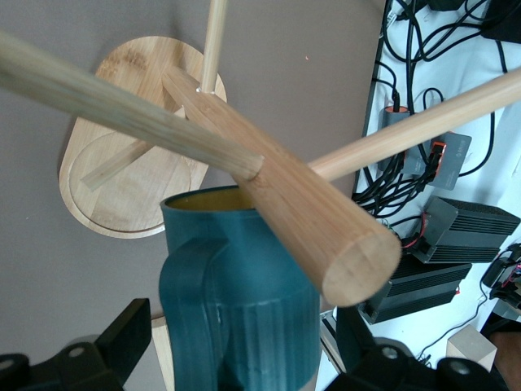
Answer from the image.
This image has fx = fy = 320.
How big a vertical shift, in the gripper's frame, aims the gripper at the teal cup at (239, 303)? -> That's 2.2 cm up, gripper frame.
